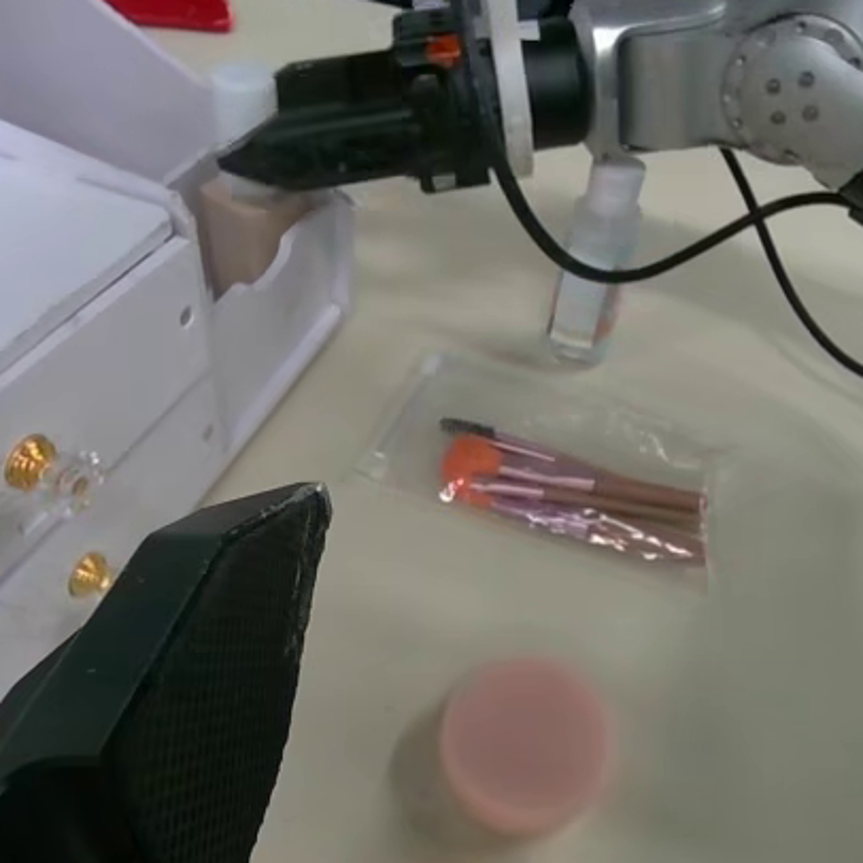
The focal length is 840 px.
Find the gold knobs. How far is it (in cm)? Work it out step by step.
Pixel: (28, 464)
Endpoints: (13, 485), (43, 439)
Apparent size = sqrt((43 - 13)^2 + (485 - 439)^2) = 55 px
Physical size: about 1.3 cm
Depth = focal length * physical size / apparent size = 840 * 1.3 / 55 = 19.9 cm
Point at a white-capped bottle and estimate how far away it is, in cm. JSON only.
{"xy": [243, 100], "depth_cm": 30.6}
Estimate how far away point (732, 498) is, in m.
0.37
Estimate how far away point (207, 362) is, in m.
0.27
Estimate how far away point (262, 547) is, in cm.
8.0
